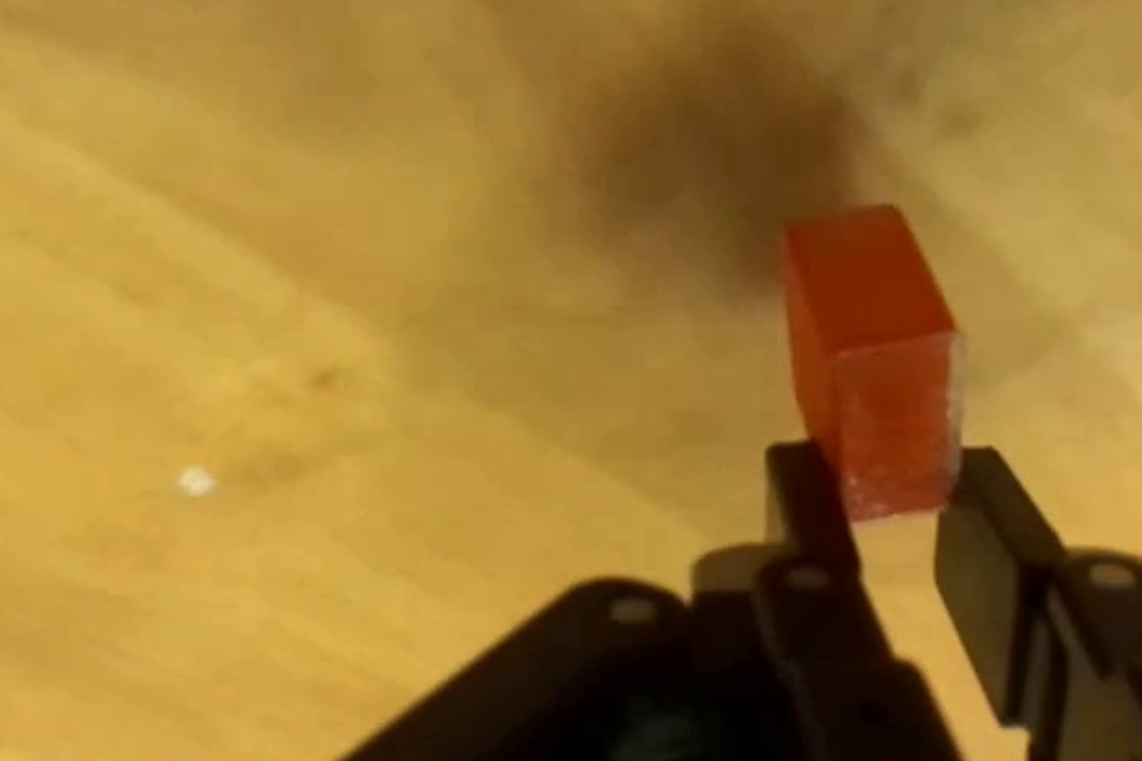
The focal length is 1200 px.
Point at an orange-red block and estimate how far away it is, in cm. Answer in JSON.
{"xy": [892, 408], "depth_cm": 14.9}
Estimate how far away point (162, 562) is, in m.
0.223
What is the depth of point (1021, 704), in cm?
13.9
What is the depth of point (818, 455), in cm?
16.0
